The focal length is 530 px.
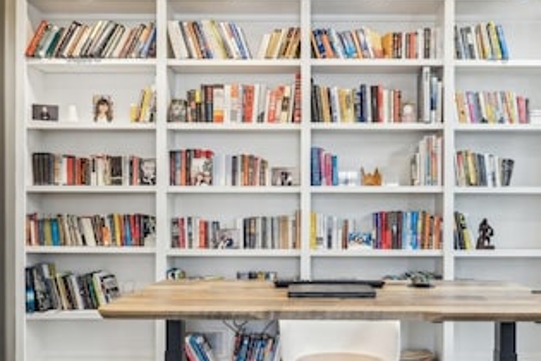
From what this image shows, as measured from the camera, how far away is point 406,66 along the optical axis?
324 cm

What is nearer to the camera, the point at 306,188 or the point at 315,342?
the point at 315,342

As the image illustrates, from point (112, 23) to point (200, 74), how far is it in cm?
61

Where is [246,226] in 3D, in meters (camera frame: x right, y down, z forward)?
(-0.14, 0.29, 3.30)

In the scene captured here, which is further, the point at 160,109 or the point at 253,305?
the point at 160,109

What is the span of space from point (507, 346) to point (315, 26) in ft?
7.92

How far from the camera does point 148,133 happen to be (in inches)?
140

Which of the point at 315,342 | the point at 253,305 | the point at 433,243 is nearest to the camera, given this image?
the point at 253,305

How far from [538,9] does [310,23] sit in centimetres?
144

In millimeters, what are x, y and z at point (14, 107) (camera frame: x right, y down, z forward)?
(-1518, -423, 3340)

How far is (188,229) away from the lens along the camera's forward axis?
10.9 ft

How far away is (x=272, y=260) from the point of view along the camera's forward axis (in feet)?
11.2

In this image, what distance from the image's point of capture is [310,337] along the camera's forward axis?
8.86 ft

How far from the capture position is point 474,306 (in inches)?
65.8

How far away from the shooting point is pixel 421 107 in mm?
3265

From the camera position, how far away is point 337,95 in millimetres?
3278

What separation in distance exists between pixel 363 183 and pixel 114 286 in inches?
67.4

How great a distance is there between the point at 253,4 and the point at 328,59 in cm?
59

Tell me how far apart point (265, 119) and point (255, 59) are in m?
0.38

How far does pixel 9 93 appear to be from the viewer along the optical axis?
334 centimetres

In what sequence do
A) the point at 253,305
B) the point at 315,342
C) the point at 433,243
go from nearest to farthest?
the point at 253,305
the point at 315,342
the point at 433,243

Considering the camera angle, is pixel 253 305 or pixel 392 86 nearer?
pixel 253 305

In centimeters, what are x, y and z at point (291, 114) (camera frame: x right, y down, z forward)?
(13, -40, 329)
